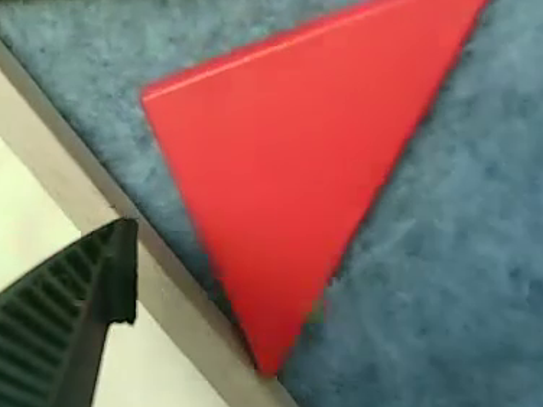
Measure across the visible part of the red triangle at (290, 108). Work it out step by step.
Physical span ≈ 4.0 cm
Opposite edges: (208, 61), (393, 168)
Span in pixels = √((393 - 208)² + (168 - 61)²) = 214 px
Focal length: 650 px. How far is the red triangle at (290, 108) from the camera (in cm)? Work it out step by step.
Depth = focal length × physical span / span in pixels = 650 × 4.0 / 214 = 12.1 cm
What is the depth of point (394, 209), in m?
0.134
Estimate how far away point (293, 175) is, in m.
0.124
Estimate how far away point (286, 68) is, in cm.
11.8
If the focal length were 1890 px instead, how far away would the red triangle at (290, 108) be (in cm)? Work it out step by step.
Depth = focal length × physical span / span in pixels = 1890 × 4.0 / 214 = 35.3 cm
